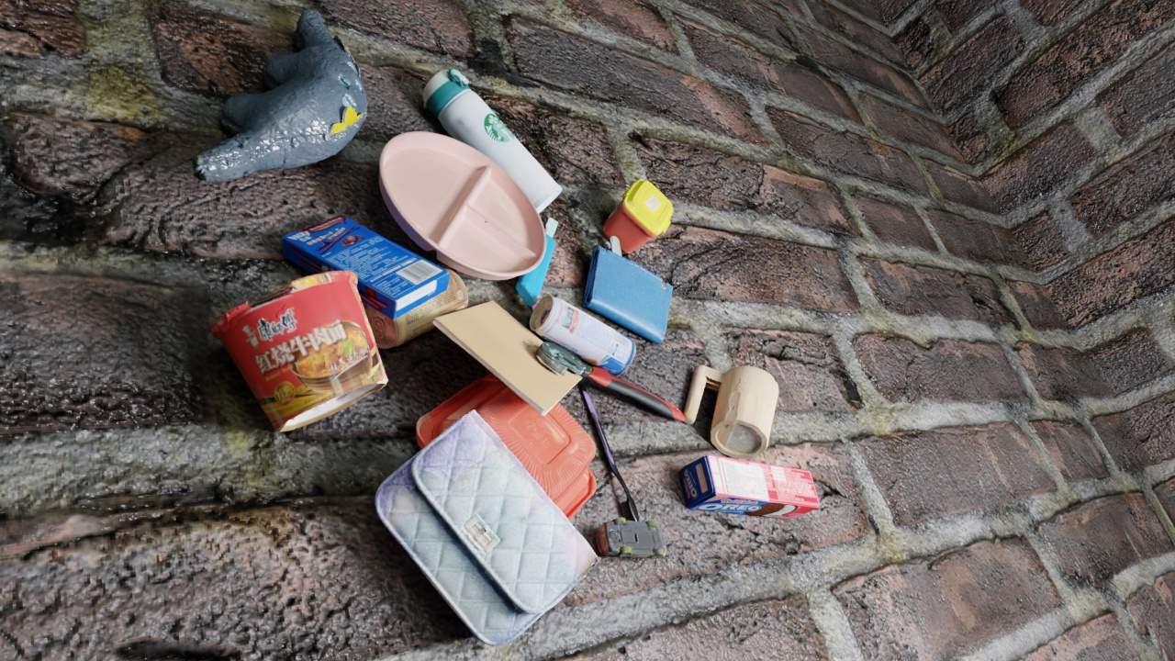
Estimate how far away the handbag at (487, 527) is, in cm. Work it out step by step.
Edge pixels: (420, 449), (553, 608)
Actual size parallel to the image plane: about 19.4 cm
Size in the image = sqrt((553 - 420)^2 + (608 - 449)^2) = 207 px
Focal length: about 840 px
Distance = focal length * actual size / size in the image = 840 * 19.4 / 207 = 78.7 cm
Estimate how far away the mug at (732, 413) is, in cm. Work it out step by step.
Edge pixels: (684, 411), (775, 411)
Actual size parallel to the image plane: about 12.7 cm
Size in the image = 775 - 684 = 91 px
Distance = focal length * actual size / size in the image = 840 * 12.7 / 91 = 117.2 cm
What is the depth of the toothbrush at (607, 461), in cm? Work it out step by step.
Edge pixels: (580, 387), (635, 521)
Actual size parallel to the image plane: about 17.6 cm
Size in the image = sqrt((635 - 580)^2 + (521 - 387)^2) = 145 px
Distance = focal length * actual size / size in the image = 840 * 17.6 / 145 = 102.0 cm
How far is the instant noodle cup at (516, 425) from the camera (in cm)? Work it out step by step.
Edge pixels: (422, 415), (593, 495)
Actual size parallel to the image plane: about 20.1 cm
Size in the image = sqrt((593 - 422)^2 + (495 - 415)^2) = 189 px
Distance = focal length * actual size / size in the image = 840 * 20.1 / 189 = 89.3 cm
